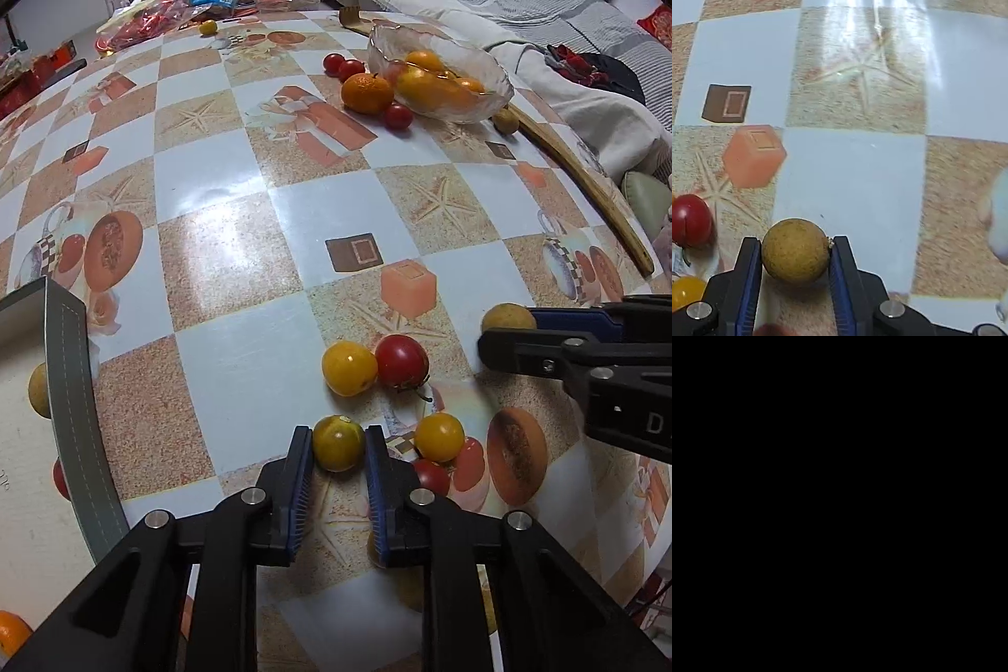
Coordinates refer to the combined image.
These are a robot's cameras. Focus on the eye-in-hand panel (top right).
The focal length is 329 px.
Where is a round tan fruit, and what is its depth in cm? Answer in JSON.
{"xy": [795, 251], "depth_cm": 10.4}
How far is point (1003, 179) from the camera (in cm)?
11.7
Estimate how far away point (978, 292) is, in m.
0.112
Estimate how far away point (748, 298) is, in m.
0.082
